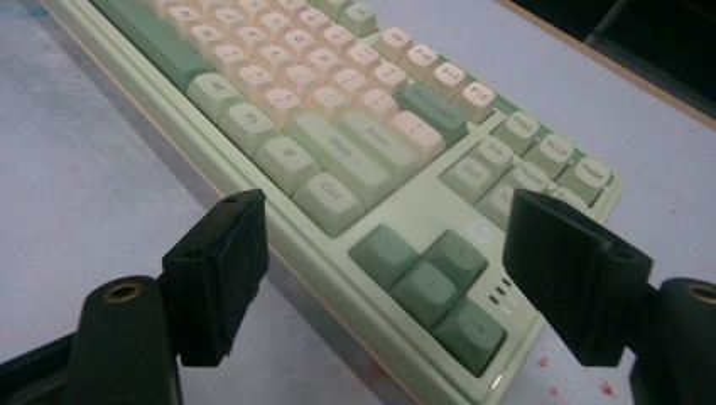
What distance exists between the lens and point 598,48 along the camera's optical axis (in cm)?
136.8

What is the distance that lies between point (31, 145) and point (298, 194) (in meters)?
0.113

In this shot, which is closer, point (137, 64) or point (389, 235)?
point (389, 235)

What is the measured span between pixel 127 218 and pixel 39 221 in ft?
0.090

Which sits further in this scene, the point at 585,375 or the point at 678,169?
the point at 678,169

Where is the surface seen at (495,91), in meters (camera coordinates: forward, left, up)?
(0.209, -0.079, 0.063)

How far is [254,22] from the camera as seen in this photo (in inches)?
7.70

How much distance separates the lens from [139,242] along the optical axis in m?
0.135

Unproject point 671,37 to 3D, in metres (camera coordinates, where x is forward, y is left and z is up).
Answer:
(1.244, -1.070, 0.560)

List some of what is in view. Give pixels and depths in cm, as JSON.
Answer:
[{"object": "green arrow keys", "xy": [428, 282], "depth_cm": 12.1}]

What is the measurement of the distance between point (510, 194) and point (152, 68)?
166 mm

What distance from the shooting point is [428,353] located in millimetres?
114

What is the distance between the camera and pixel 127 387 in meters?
0.047

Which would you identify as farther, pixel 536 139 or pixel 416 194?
pixel 536 139

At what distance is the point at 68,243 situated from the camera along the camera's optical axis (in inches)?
5.07

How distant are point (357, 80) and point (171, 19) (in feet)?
0.315

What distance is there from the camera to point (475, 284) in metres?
0.133

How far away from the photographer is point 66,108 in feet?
0.539
